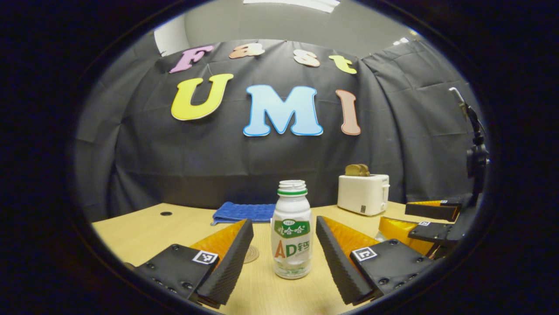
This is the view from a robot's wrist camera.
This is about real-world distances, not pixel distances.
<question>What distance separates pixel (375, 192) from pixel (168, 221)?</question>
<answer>The distance is about 26.3 inches.</answer>
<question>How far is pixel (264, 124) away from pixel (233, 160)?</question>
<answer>Looks like 7.7 inches.</answer>
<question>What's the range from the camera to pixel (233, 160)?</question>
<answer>I'd say 20.3 inches.</answer>
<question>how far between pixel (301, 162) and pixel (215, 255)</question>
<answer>19.3 inches</answer>
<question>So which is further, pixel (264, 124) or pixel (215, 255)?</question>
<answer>I think pixel (264, 124).</answer>
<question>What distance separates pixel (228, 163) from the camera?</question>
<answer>Estimated at 20.2 inches.</answer>
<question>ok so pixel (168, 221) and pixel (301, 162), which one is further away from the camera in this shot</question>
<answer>It's pixel (301, 162).</answer>
